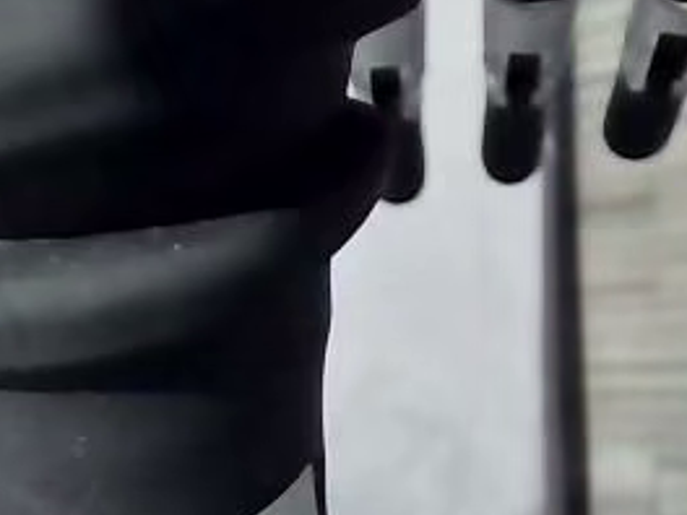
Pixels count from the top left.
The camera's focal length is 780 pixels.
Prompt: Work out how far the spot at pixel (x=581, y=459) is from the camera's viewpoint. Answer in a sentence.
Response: Its depth is about 648 millimeters.

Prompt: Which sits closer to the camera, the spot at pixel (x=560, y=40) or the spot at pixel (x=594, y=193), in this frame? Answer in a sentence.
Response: The spot at pixel (x=560, y=40) is nearer the lens.

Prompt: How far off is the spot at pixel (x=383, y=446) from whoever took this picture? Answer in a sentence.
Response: It's roughly 476 millimeters from the lens.

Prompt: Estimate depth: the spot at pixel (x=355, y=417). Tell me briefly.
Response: Roughly 459 millimeters.

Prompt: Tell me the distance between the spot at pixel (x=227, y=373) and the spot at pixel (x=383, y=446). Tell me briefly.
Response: Approximately 425 millimeters.

